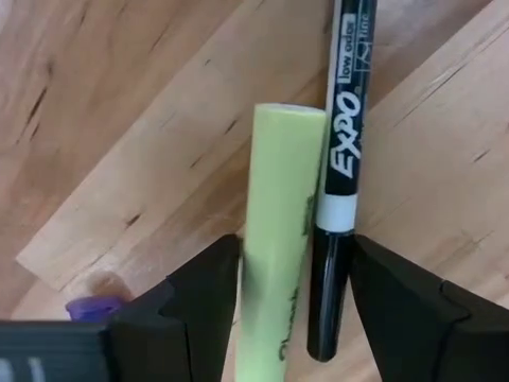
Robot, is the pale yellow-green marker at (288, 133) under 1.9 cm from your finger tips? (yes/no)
No

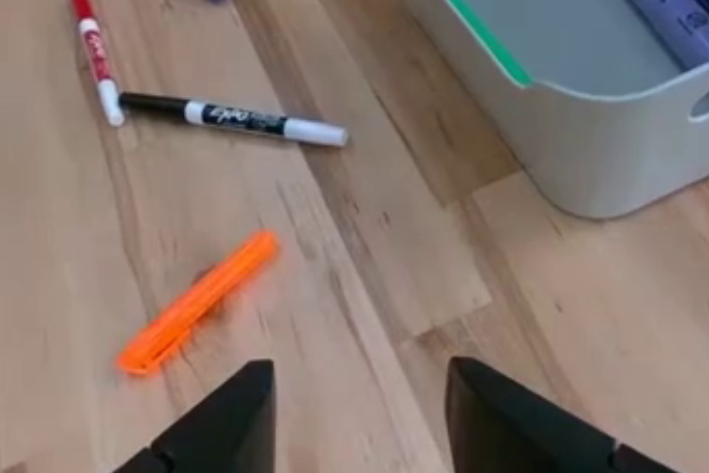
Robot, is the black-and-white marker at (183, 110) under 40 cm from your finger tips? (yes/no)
Yes

